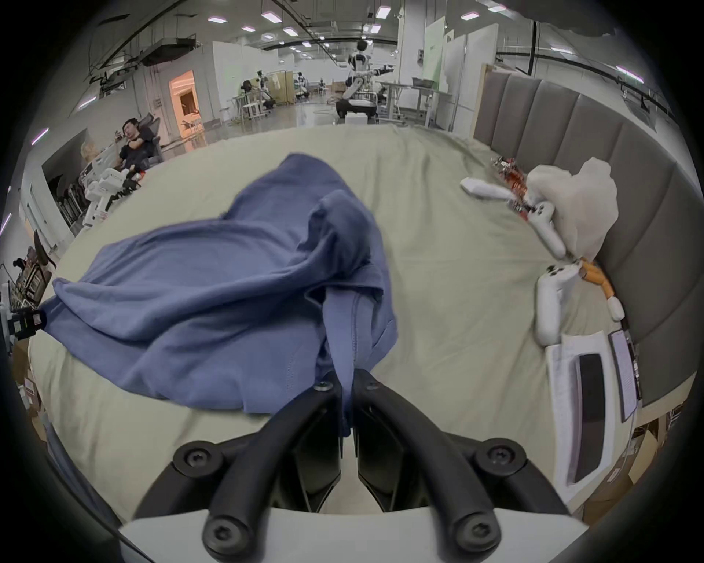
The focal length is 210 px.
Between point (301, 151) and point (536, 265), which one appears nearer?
point (536, 265)

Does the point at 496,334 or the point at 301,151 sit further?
the point at 301,151

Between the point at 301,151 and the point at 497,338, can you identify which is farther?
the point at 301,151

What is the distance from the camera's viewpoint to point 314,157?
0.311 metres

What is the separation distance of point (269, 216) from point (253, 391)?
0.726ft

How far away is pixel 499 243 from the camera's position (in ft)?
0.840

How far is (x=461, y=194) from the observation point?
1.086 feet

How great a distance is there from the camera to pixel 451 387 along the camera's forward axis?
5.89 inches

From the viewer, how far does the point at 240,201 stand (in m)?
0.273

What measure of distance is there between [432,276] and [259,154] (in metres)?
0.550

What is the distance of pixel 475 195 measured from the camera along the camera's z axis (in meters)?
0.329

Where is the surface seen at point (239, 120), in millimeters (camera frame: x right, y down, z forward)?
(-2827, -4067, 3677)

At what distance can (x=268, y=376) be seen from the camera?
0.463 feet

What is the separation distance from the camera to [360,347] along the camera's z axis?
0.120m

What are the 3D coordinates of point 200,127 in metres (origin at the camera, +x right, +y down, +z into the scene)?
(-4.365, -4.438, 3.785)

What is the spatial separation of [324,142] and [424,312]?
1.827 ft

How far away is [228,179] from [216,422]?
45.9cm

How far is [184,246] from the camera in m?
0.241

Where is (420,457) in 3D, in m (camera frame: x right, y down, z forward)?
(0.019, 0.050, 0.044)

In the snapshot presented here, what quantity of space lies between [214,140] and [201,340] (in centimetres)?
481.3

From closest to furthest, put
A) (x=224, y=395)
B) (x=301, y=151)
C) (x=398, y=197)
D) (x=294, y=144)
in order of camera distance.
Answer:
(x=224, y=395)
(x=398, y=197)
(x=301, y=151)
(x=294, y=144)

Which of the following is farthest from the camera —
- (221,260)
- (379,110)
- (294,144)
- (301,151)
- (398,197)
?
(379,110)

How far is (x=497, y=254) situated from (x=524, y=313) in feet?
0.304
